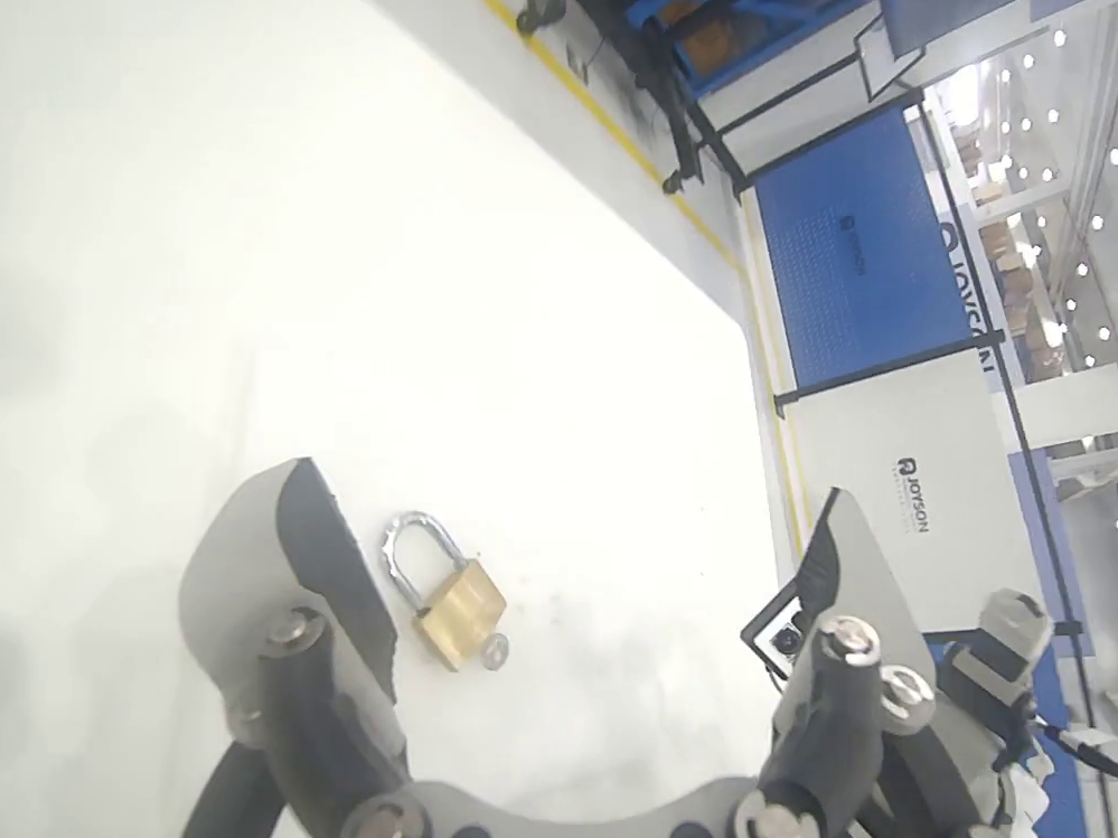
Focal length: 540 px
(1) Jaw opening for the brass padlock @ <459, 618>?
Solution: ~4.0 centimetres
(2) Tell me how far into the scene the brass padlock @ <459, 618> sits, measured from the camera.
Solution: ~26.7 centimetres
